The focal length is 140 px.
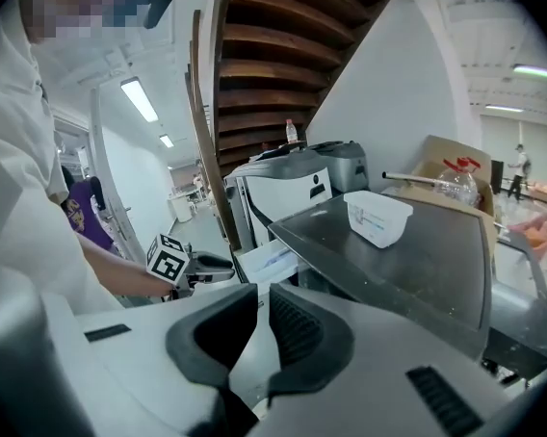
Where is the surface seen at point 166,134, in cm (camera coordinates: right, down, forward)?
(-265.0, -209.9, 276.0)

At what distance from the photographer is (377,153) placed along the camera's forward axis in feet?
3.945

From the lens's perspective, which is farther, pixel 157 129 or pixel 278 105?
pixel 157 129

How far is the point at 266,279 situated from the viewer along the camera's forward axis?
372 mm

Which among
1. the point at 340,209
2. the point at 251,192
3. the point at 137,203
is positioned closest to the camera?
the point at 340,209

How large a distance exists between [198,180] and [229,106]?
3047 mm

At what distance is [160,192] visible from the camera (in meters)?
3.150

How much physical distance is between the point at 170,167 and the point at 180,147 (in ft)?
2.179

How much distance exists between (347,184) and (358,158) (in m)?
0.276

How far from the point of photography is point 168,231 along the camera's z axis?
9.538 ft

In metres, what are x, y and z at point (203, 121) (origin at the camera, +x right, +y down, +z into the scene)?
(-0.782, -1.101, 1.354)

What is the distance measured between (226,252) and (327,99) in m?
2.344

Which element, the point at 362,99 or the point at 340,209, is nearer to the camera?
the point at 340,209

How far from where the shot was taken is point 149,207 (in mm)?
2265

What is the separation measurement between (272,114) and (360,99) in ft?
3.173

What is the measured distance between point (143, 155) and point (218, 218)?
259.8 cm

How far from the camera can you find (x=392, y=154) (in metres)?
1.090

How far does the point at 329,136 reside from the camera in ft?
5.050

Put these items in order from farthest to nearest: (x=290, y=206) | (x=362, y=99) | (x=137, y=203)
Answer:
(x=137, y=203) → (x=362, y=99) → (x=290, y=206)

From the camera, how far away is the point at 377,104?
0.977 metres

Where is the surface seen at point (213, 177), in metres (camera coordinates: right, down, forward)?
(-0.718, -0.490, 1.615)

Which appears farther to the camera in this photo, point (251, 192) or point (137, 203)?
point (137, 203)

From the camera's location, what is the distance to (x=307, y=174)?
74.2cm
